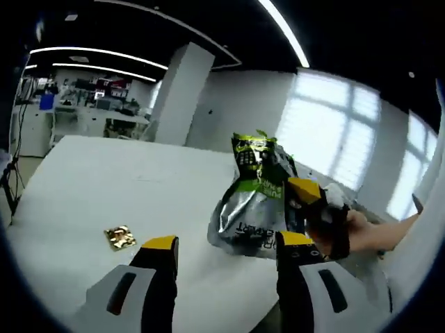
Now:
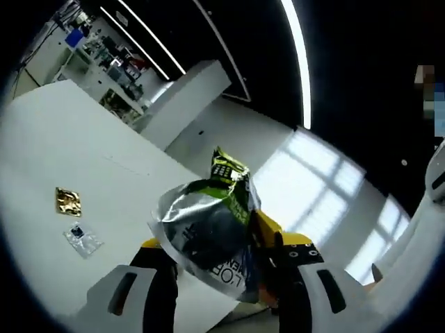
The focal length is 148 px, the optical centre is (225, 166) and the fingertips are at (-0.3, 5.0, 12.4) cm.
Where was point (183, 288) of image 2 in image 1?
[240, 270]
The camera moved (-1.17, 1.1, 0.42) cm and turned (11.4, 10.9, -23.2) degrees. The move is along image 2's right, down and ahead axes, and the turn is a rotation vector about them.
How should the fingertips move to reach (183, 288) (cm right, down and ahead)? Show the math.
Match in image 1: (240, 270)
Lens distortion: too large to triangulate
Depth by eye ~ 23.6 cm
Right of the camera ~ -9.4 cm
Down from the camera ~ 27.7 cm
Offset = (right, down, depth) - fingertips = (-9.4, 27.7, 23.6) - (-0.3, 5.0, 12.4) = (-9.1, 22.7, 11.2) cm
Between the fingers? no
